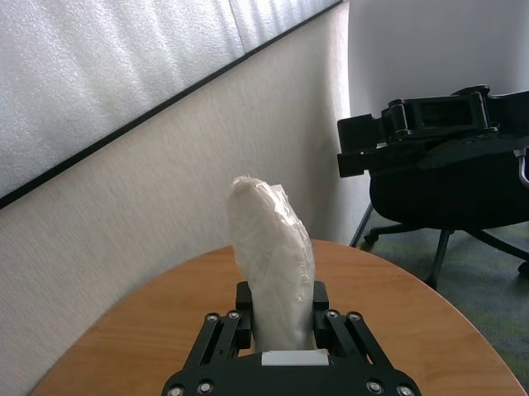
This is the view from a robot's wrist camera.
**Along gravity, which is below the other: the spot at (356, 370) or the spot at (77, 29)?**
the spot at (356, 370)

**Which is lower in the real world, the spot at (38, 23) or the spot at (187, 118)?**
the spot at (187, 118)

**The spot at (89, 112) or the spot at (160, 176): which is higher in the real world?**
the spot at (89, 112)

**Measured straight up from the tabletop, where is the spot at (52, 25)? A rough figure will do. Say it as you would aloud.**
forty-one centimetres

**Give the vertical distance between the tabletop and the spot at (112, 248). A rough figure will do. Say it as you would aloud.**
eight centimetres

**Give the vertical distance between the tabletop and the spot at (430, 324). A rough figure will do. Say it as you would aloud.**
zero centimetres

